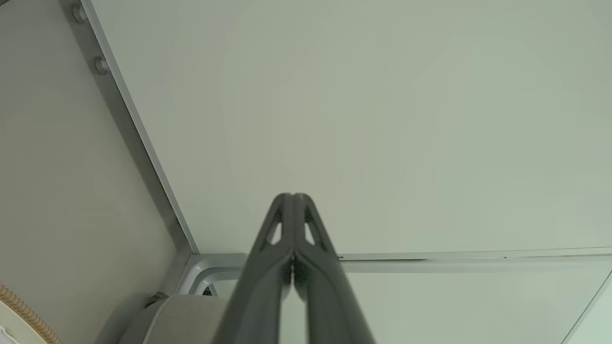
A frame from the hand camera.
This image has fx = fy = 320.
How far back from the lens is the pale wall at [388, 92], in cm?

approximately 59.5 cm

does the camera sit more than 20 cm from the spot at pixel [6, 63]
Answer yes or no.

yes

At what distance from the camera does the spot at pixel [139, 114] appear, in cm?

approximately 64.5 cm

